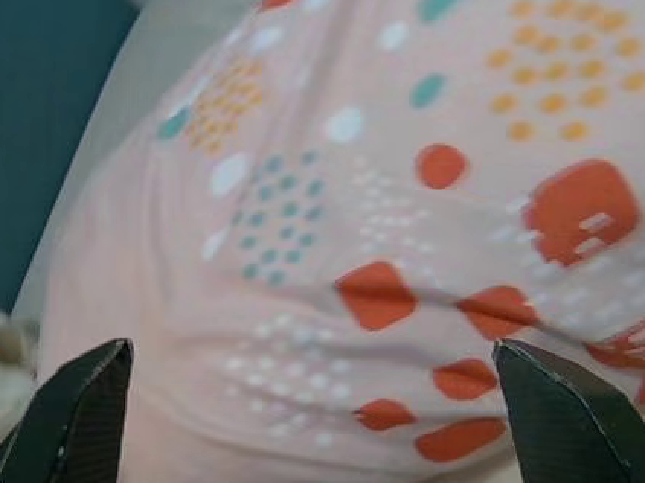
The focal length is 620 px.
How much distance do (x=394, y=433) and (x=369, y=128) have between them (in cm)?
12.8

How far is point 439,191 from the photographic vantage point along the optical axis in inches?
9.60

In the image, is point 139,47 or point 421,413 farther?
point 139,47

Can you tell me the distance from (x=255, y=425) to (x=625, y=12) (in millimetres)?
214

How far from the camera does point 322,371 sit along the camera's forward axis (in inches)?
10.05

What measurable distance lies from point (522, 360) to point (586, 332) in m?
0.132

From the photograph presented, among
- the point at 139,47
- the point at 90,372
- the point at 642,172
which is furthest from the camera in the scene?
the point at 139,47

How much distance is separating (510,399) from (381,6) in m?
0.225

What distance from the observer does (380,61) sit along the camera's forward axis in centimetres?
27.8

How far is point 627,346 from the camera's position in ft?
0.738

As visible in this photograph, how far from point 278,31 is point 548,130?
16.4 centimetres

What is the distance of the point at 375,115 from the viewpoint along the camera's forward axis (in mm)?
269

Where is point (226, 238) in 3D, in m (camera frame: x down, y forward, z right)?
(-0.001, 0.292, -0.046)

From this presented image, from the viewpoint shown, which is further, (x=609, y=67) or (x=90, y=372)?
(x=609, y=67)

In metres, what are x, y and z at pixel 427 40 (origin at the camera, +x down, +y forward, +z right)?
(-0.084, 0.268, 0.043)

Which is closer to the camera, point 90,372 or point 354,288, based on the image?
point 90,372

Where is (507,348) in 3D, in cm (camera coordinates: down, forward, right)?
(1.9, 11.4, 3.3)

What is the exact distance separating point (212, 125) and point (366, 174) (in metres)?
0.109

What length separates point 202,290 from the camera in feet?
0.954

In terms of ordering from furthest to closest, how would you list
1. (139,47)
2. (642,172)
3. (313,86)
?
(139,47), (313,86), (642,172)

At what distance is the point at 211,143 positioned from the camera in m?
0.326

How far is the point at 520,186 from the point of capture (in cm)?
23.1

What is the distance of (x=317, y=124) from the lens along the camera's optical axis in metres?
0.284
